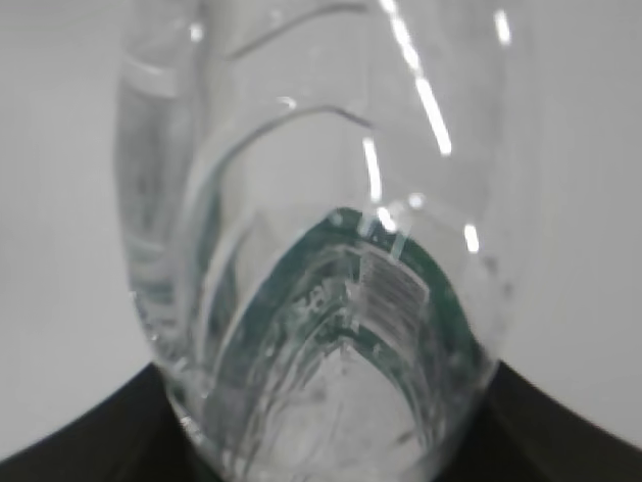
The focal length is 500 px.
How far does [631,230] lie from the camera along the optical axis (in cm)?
34.6

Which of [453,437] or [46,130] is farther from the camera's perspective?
[46,130]

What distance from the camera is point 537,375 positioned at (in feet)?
1.17

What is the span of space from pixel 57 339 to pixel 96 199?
0.13 m

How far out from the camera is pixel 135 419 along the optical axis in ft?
0.25

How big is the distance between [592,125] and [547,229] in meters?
0.08

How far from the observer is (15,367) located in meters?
0.43

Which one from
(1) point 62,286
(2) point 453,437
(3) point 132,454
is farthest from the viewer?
(1) point 62,286

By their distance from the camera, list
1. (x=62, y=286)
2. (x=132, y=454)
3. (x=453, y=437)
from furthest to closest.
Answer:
(x=62, y=286) > (x=453, y=437) > (x=132, y=454)

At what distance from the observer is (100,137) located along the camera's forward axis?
1.473 feet

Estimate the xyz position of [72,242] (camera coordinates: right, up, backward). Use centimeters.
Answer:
(-22.1, -0.1, -45.2)

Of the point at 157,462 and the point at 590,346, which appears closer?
the point at 157,462

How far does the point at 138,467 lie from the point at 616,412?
374 mm

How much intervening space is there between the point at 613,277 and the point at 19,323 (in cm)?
46.0

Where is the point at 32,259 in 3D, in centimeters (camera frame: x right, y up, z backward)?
(-23.7, -1.5, -41.7)

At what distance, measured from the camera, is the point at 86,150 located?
0.44 m

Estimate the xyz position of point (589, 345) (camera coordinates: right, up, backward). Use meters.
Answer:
(0.186, -0.072, -0.351)

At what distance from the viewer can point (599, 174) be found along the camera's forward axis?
0.35m

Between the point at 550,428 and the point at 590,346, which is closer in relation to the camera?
the point at 550,428

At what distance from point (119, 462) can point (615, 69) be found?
15.39 inches

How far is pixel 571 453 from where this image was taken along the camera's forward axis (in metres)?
0.07

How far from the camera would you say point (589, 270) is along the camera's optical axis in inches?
13.81
